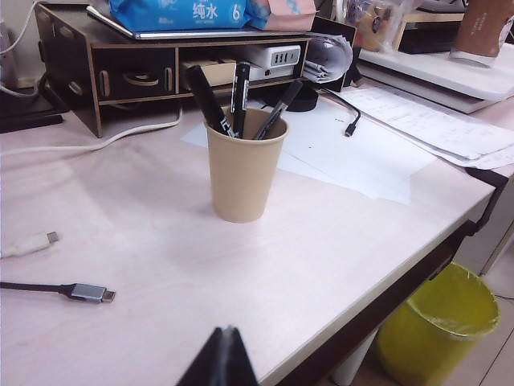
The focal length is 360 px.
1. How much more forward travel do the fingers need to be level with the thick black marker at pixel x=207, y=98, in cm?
22.8 centimeters
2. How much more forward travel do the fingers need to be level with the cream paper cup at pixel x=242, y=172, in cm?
22.4 centimeters
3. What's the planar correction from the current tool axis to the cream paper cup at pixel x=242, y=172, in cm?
1.1 centimeters left / 5.9 centimeters down
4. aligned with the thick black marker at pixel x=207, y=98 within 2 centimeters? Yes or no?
no
